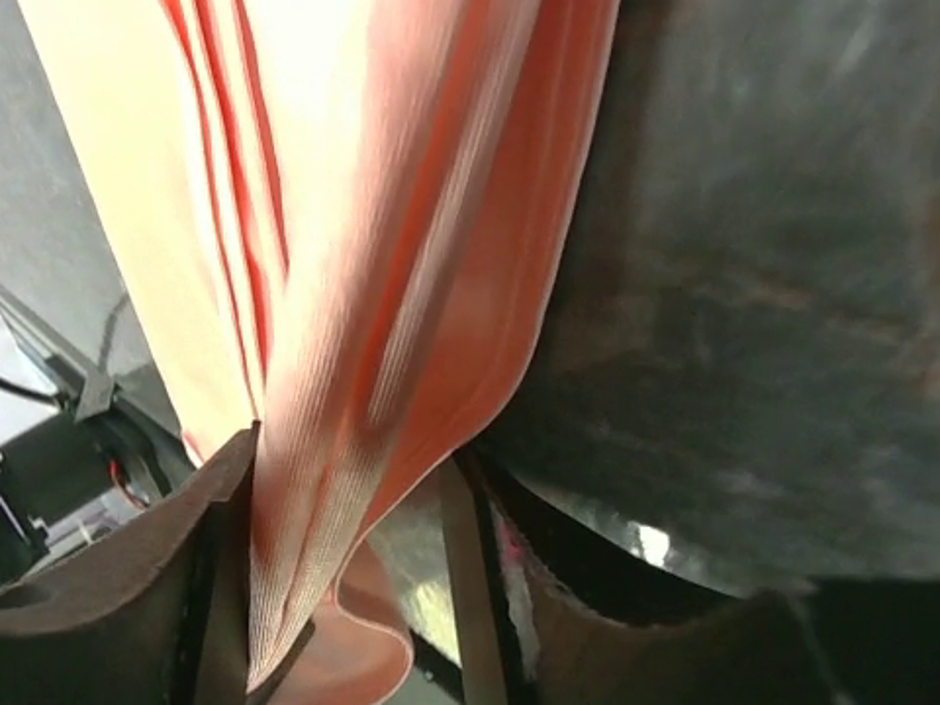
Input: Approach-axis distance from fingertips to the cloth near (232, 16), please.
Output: Approx. 4.4 centimetres
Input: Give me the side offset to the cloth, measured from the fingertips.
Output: 2.0 centimetres left
